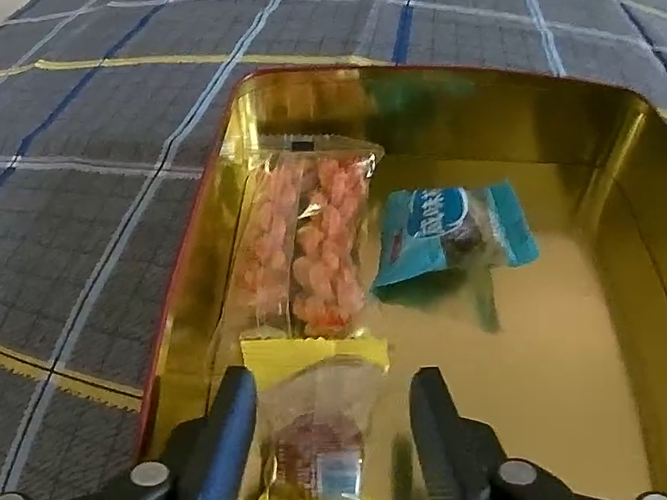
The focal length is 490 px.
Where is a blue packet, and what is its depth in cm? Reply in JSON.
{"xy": [453, 227], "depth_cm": 16.1}
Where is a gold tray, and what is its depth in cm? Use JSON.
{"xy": [634, 367], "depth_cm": 15.3}
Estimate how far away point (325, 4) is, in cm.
34.5
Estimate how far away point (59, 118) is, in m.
0.263
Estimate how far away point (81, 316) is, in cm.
17.4
